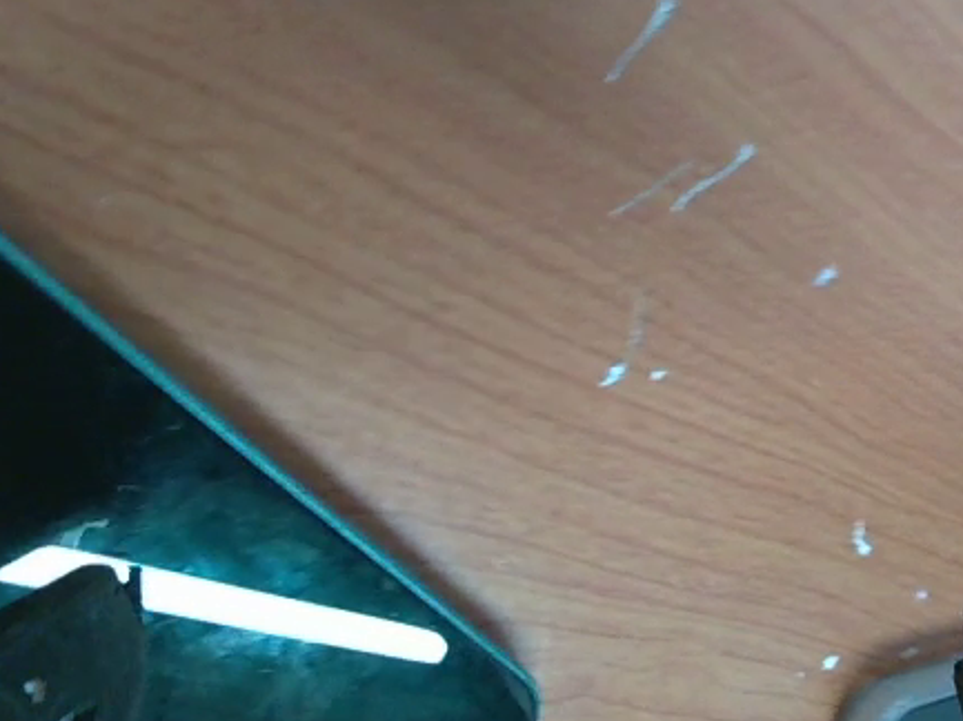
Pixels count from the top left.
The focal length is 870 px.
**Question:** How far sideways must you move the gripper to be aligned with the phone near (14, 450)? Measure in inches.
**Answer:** left: 2.6 in

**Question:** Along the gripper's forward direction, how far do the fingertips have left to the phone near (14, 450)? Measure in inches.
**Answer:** 0.6 in

